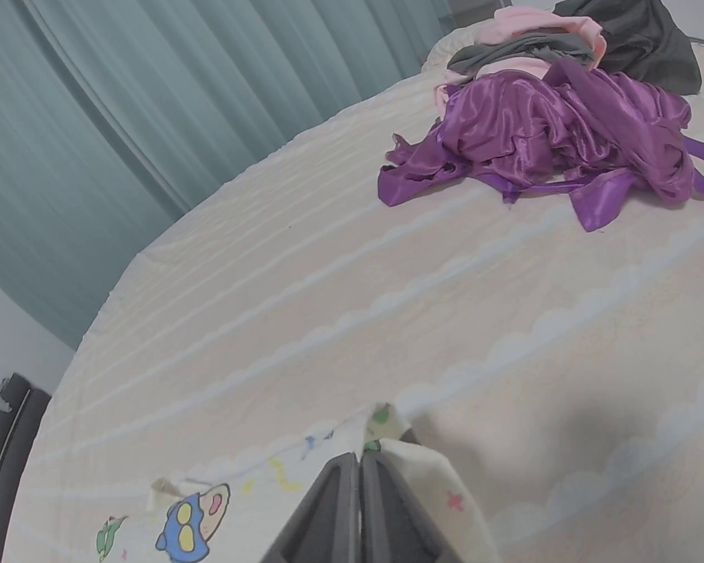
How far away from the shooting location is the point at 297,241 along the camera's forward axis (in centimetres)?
34.7

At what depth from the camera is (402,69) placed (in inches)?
48.27

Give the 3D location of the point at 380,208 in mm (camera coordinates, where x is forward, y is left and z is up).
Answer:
(310, -30, 79)

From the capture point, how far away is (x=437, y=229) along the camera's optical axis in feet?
0.782

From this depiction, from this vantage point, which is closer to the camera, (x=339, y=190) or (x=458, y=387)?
(x=458, y=387)

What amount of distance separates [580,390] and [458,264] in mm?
115

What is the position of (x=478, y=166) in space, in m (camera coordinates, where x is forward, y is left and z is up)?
(0.258, -0.121, 0.112)

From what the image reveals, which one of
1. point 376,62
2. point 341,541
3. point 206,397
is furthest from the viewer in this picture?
point 376,62

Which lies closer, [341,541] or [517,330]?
[341,541]

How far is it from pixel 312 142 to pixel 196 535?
2.772ft

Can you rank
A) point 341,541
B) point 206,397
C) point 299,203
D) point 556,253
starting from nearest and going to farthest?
point 341,541, point 556,253, point 206,397, point 299,203

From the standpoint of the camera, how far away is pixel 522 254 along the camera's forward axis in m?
0.178

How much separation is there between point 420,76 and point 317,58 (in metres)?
0.521

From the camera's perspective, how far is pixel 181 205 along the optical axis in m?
1.333

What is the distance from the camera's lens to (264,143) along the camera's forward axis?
1.262 m

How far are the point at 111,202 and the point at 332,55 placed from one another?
1.291m

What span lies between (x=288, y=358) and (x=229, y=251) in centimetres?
31.0

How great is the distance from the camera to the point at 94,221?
4.063 feet

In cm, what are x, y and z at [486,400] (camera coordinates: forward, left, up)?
(12.7, -6.7, -5.8)

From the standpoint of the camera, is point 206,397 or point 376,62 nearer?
point 206,397

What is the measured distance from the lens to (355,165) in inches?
17.78

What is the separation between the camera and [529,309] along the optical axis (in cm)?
14.9

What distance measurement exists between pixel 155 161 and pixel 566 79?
61.41 inches
